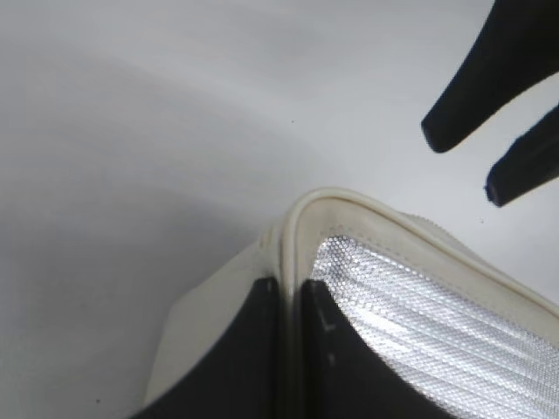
### In this picture, how far from the camera is point x=172, y=138, in centimeters? Number only.
28.0

### Which is the closer of the two, point x=388, y=117 or point x=180, y=146?
point x=180, y=146

### How far away from the viewer does point x=256, y=394 sit, in centimeters? Number only.
6.9

### Which is further into the scene, point x=224, y=367 or point x=268, y=278?
point x=268, y=278

### At what distance from the camera does point x=188, y=141 appear, in centimeters? Number only.
28.3

### What distance separates point x=188, y=141 from point x=172, y=138, in centimeters? Number only.
1.0

